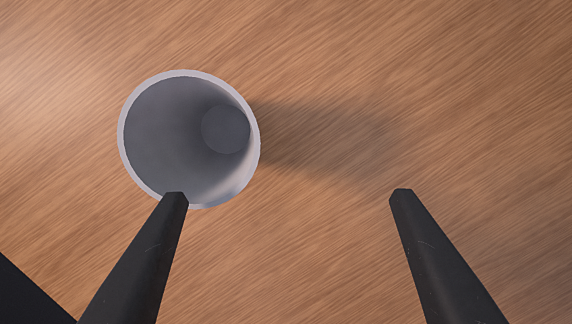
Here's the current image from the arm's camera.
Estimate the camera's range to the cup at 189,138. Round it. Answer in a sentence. It's 18 cm away.
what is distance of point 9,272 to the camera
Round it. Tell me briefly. Looks like 43 cm.
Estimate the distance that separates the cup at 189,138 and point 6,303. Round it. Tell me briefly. Roughly 52 cm.
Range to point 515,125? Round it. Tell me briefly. Depth: 22 cm.
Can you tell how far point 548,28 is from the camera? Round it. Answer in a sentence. The depth is 21 cm.
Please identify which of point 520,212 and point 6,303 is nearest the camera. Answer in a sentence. The closer one is point 520,212.
